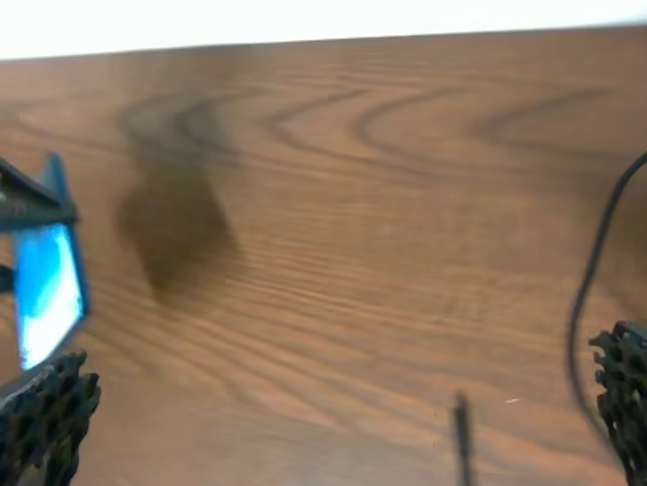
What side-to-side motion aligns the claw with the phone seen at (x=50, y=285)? For the phone seen at (x=50, y=285): 18.7 cm to the left.
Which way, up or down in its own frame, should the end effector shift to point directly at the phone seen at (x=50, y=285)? To aim directly at the phone seen at (x=50, y=285), the end effector must shift, in its own frame, down.
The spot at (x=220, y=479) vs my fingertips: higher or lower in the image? The spot at (x=220, y=479) is lower in the image.
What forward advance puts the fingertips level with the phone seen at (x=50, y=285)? 22.2 cm forward.
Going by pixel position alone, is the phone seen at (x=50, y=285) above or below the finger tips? The phone seen at (x=50, y=285) appears above the finger tips in the image.
